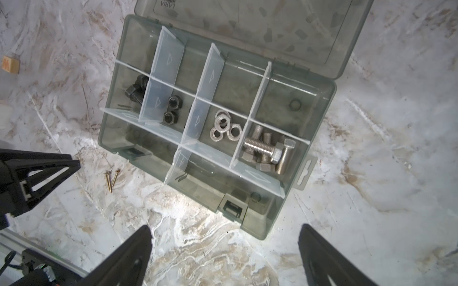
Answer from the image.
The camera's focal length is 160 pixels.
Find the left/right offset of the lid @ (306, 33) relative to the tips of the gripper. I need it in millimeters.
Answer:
111 mm to the right
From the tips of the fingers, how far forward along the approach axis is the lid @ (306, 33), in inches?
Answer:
~7.6 in
